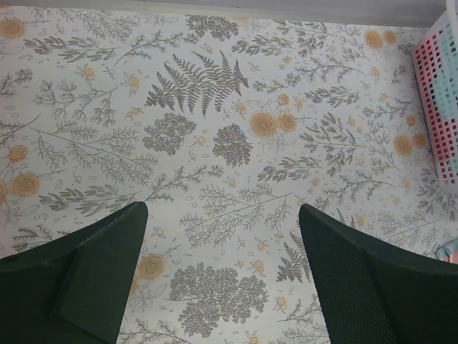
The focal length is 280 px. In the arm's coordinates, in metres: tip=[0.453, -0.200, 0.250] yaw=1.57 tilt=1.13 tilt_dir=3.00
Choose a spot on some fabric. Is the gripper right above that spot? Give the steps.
Fabric: pixel (226, 122)
Going straight down, the gripper lands at: (172, 227)
Gap right in the image ≈ 0.070 m
Gap up in the image ≈ 0.149 m
Image right, in the arm's axes = (cos(yaw), sin(yaw)) = (cos(1.57), sin(1.57)) = (0.001, 1.000)
Image up, in the arm's axes = (-sin(yaw), cos(yaw)) = (-1.000, 0.001)
Move = gap right * image right + gap up * image up = 0.070 * (0.001, 1.000) + 0.149 * (-1.000, 0.001) = (-0.149, 0.070) m
Goal = tip + move = (0.453, -0.200) + (-0.149, 0.070) = (0.304, -0.130) m
Distance to move = sqrt((-0.149)^2 + 0.070^2) = 0.165 m
Lined up (within 0.02 m)? 0.165 >= 0.02, so no
